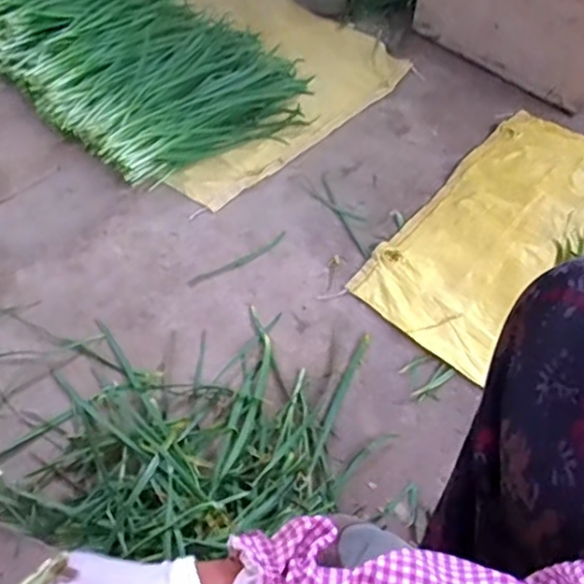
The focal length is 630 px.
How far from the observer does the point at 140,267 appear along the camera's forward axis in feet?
2.957

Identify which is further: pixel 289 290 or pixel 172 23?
pixel 172 23

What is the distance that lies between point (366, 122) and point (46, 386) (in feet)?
2.277

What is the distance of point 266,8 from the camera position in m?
1.309

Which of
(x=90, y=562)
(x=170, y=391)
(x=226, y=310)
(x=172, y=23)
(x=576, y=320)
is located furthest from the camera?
(x=172, y=23)

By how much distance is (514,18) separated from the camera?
1.108 meters

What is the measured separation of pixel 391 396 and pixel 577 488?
0.454m

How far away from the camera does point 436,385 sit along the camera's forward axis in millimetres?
817

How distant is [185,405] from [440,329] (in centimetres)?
35.9

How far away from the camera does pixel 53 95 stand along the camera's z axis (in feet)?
3.370

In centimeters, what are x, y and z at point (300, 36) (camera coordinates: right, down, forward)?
(1.6, -50.0, 123.8)

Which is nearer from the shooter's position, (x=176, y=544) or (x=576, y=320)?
(x=576, y=320)

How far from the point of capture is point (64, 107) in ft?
3.334

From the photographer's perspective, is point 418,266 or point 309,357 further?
point 418,266

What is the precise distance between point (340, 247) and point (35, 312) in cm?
44.4

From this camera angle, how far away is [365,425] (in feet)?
2.560

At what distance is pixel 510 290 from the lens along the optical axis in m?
0.914

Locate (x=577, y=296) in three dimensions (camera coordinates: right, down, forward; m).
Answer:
(0.159, 0.003, 0.360)

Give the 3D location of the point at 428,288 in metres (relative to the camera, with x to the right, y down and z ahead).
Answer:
(0.193, -0.005, 0.907)

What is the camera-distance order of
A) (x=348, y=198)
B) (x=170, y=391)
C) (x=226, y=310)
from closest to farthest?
(x=170, y=391) < (x=226, y=310) < (x=348, y=198)

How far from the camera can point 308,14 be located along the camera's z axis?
1271 millimetres

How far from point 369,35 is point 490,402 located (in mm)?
1017

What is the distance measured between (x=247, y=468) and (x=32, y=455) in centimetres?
25.0
